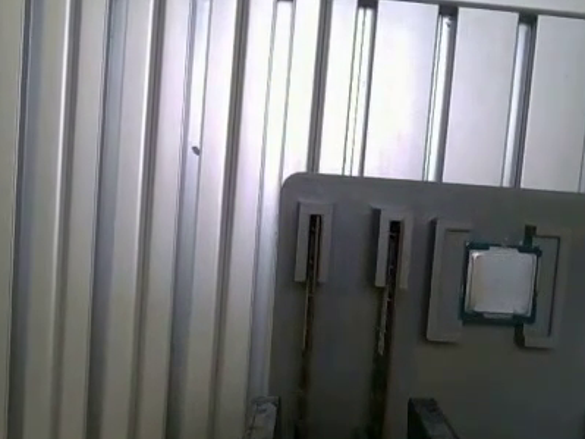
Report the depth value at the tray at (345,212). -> 27.7 cm
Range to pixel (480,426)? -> 28.0 cm
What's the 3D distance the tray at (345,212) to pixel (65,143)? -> 14.0 cm
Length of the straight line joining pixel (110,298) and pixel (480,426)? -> 19.5 cm
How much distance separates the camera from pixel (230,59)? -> 28.5 cm
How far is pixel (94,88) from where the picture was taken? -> 28.5 cm
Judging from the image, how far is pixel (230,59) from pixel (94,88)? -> 6.7 cm
